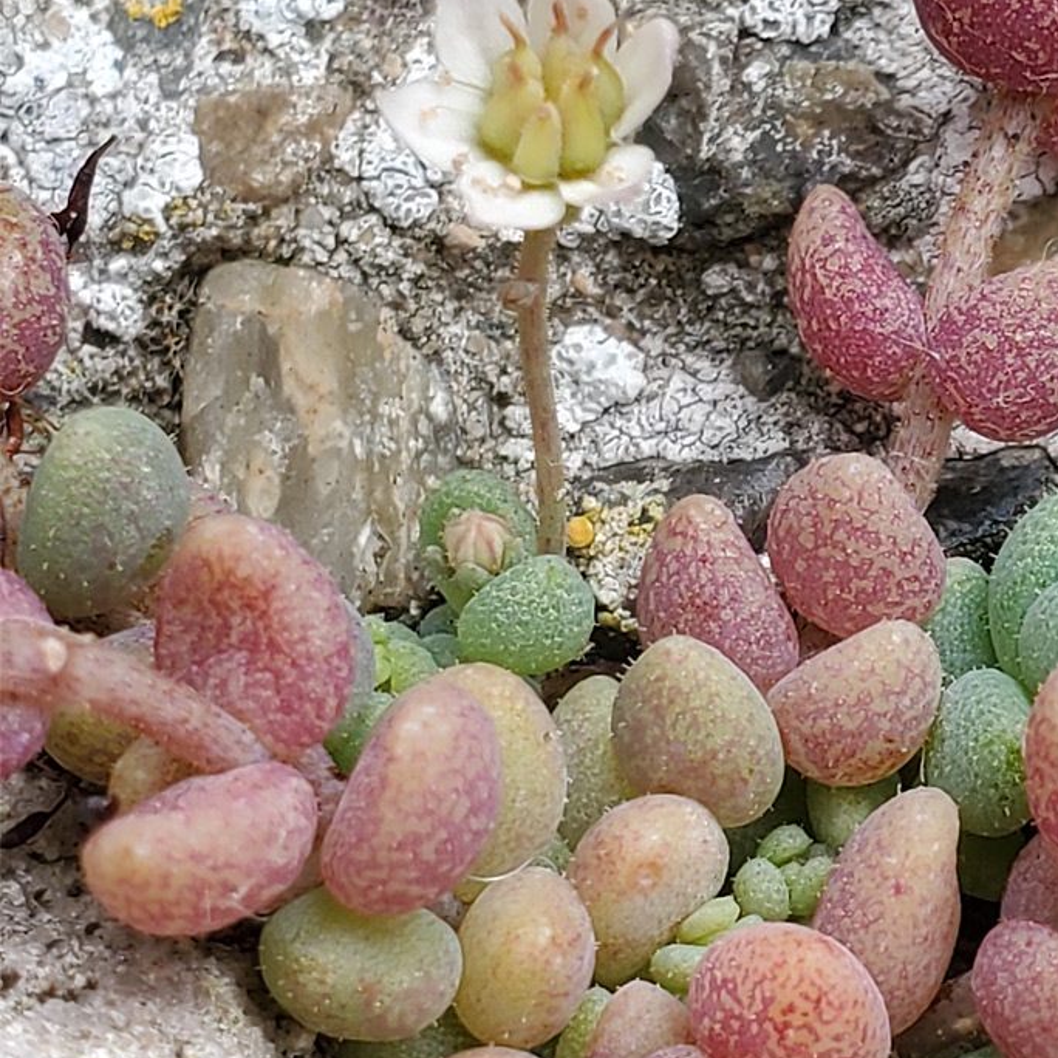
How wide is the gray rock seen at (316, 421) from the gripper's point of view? ~0.8 cm
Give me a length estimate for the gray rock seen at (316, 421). ~1.3 cm
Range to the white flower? ~7.6 cm
